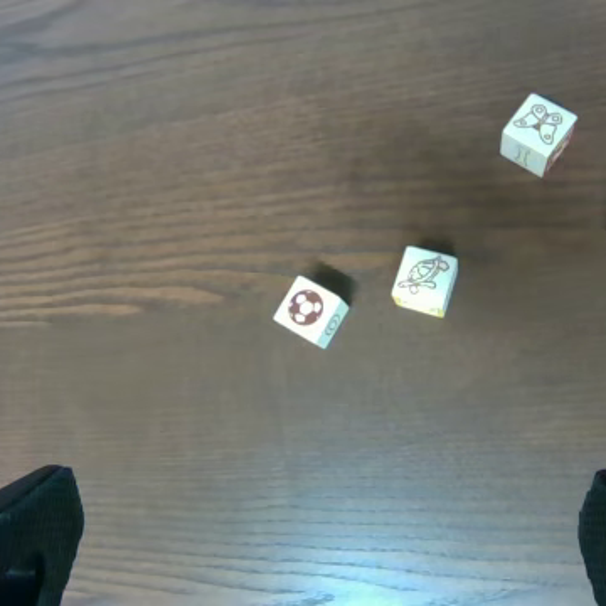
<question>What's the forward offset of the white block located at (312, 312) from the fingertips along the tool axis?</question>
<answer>That'd be 210 mm.</answer>
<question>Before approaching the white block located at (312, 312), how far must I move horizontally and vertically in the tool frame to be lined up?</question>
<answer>Move 8 mm left and 71 mm down.</answer>
